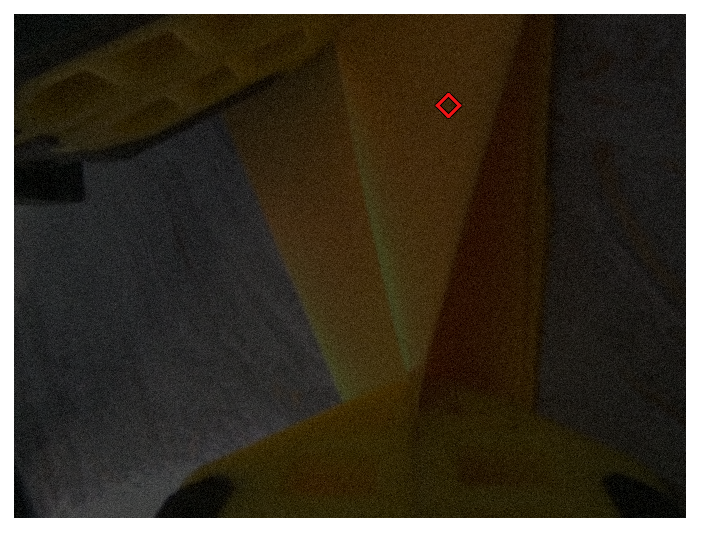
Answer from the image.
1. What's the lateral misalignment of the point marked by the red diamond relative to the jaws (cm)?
0.5 cm right to line up with the point marked by the red diamond.
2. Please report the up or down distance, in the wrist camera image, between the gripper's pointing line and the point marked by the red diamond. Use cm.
Moving 4.3 cm up aligns it.
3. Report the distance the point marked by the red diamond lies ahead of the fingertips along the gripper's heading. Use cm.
I'd say 2.0 cm.
